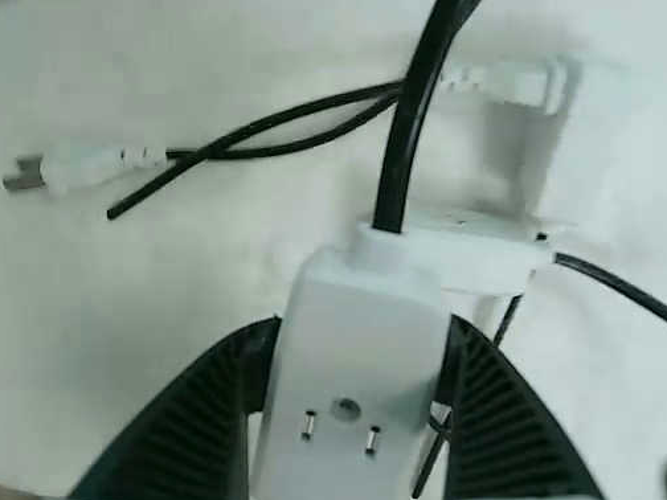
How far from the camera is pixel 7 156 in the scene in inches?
9.11

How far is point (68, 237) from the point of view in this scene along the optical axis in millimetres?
239

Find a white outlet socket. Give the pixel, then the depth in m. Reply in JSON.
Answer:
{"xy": [350, 402], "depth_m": 0.126}

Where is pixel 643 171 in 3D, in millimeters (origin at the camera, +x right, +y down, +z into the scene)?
(108, -27, 207)

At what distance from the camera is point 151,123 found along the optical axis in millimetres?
221

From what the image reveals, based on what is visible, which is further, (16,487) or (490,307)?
(16,487)

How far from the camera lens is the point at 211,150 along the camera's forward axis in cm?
21.9

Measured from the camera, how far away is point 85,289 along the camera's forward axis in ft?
0.807

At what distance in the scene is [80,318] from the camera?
0.251 m

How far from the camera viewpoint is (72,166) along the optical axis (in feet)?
0.753

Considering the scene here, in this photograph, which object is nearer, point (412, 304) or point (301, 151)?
point (412, 304)

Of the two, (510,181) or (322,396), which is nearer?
(322,396)

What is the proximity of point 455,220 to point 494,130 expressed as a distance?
0.034 m

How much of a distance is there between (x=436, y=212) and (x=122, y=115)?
0.119 meters

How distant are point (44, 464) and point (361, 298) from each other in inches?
8.99

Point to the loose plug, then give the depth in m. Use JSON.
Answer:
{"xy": [66, 168], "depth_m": 0.230}

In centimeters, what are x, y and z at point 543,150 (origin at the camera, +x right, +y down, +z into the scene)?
(6.8, -3.2, 19.4)

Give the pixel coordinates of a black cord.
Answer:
(416,93)

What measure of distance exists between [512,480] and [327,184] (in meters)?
0.147

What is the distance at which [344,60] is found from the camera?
0.205 metres
